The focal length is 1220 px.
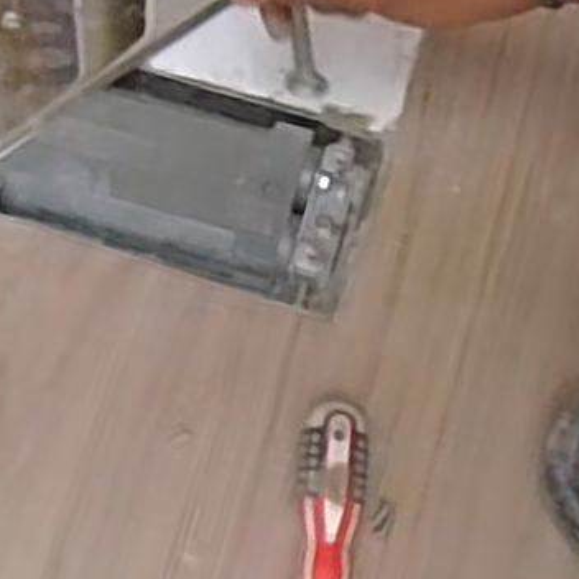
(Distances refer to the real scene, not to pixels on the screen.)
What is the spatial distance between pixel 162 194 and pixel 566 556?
26.0 cm

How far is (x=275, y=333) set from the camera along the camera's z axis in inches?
23.96

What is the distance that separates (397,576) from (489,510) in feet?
0.17

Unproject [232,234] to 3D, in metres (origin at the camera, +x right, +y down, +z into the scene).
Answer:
(-0.029, -0.028, 0.625)

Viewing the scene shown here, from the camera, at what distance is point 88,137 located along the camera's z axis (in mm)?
635

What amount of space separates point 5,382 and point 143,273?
0.287ft

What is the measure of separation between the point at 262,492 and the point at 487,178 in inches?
7.83

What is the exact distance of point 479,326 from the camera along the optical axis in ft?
2.00

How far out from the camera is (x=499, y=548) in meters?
0.58

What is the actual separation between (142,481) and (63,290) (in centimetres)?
10.4

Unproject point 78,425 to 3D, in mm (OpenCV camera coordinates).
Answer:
(-101, 64, 581)

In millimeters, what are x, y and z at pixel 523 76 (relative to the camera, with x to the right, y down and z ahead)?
(129, -118, 680)

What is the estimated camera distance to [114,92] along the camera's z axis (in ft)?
2.12

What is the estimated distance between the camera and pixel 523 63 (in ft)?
2.24

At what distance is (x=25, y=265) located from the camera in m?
0.61

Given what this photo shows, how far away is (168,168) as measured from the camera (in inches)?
25.06

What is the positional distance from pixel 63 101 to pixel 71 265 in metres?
0.09

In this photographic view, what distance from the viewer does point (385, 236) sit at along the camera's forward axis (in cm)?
63.3
